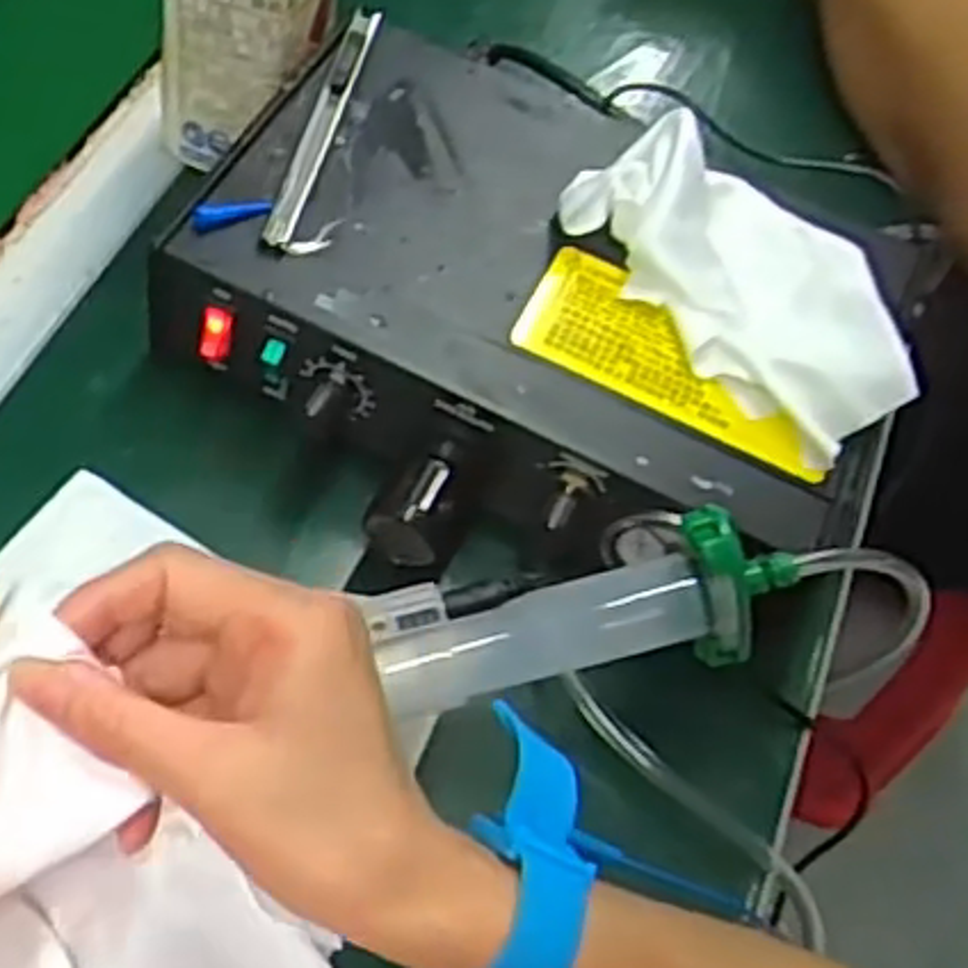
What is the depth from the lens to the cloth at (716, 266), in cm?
41.5
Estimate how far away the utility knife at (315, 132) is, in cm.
45.1
